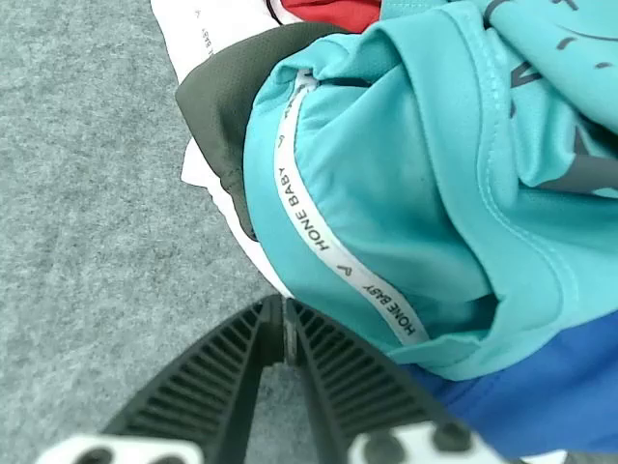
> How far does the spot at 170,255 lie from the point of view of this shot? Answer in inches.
Looking through the camera, the spot at 170,255 is about 6.8 in away.
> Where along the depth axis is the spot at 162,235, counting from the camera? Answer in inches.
In camera coordinates, the spot at 162,235 has a depth of 6.9 in.
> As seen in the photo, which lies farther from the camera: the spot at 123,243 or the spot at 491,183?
Given the spot at 123,243 and the spot at 491,183, the farther one from the lens is the spot at 123,243.
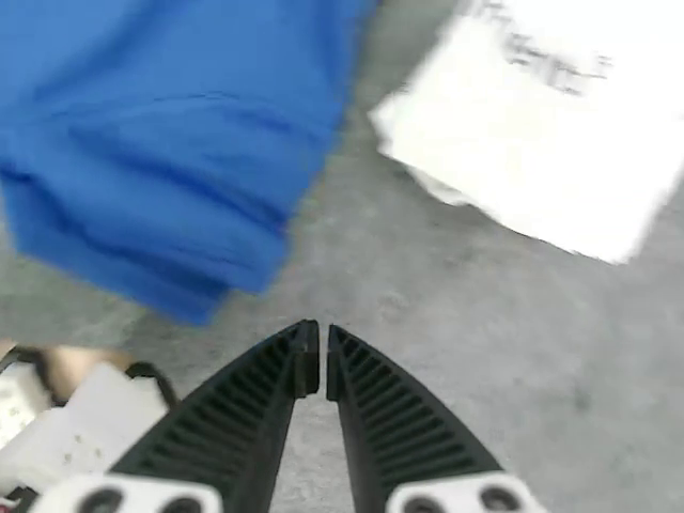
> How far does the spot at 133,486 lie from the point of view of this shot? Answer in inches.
Looking through the camera, the spot at 133,486 is about 2.8 in away.
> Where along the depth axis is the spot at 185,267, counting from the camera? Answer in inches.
In camera coordinates, the spot at 185,267 has a depth of 9.2 in.
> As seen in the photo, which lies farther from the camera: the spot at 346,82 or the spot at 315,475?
Given the spot at 346,82 and the spot at 315,475, the farther one from the lens is the spot at 315,475.
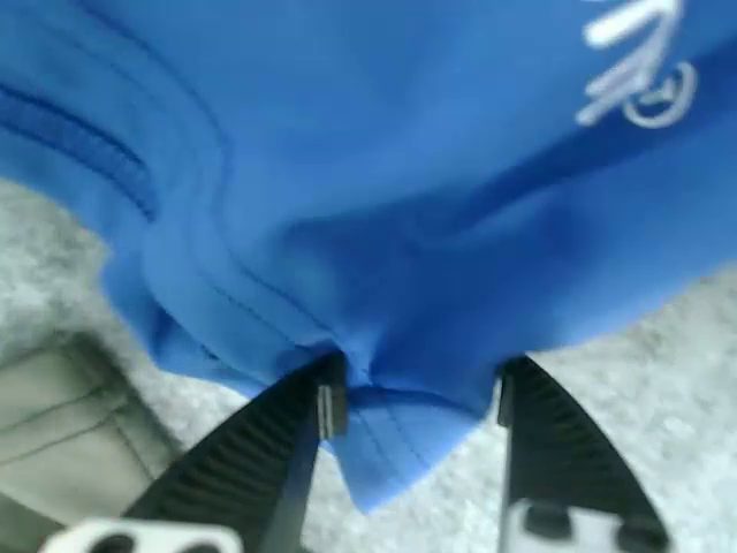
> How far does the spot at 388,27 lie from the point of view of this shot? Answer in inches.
Looking through the camera, the spot at 388,27 is about 3.6 in away.
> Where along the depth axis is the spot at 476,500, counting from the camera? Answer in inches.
In camera coordinates, the spot at 476,500 has a depth of 5.6 in.
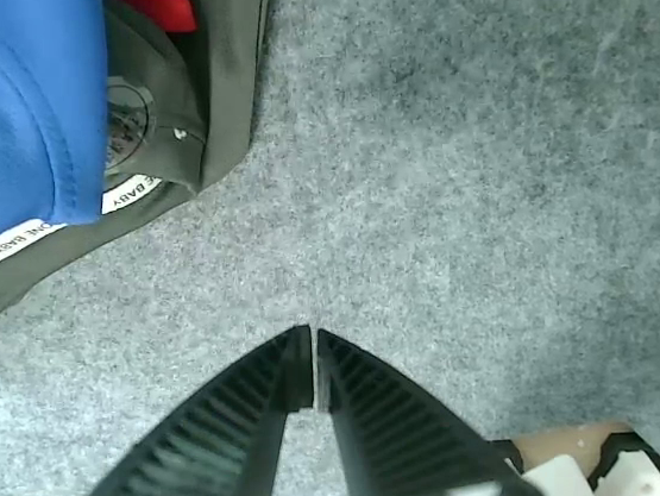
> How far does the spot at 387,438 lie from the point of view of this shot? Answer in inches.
Looking through the camera, the spot at 387,438 is about 3.5 in away.
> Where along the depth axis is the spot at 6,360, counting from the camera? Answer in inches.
In camera coordinates, the spot at 6,360 has a depth of 9.4 in.
